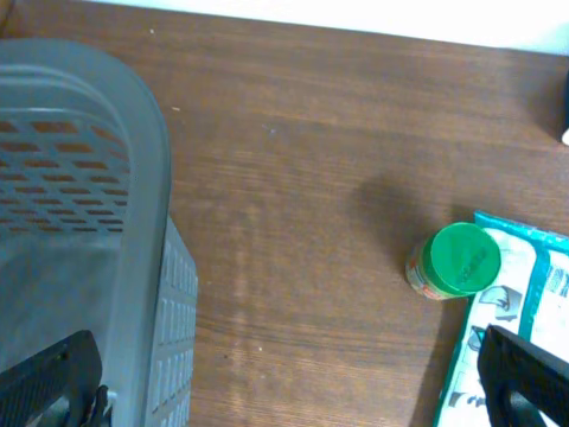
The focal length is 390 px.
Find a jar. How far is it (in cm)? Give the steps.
Pixel: (454, 261)
Endpoints: (434, 235), (473, 293)
Span in pixels = √((473 − 434)² + (293 − 235)²) = 70 px
Actual span ≈ 6.3 cm
Depth = focal length × actual span ÷ span in pixels = 390 × 6.3 ÷ 70 = 35.1 cm
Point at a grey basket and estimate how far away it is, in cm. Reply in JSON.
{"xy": [49, 253], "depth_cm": 41.5}
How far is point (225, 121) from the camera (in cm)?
48.7
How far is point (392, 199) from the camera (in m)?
0.459
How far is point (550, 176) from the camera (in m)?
0.470
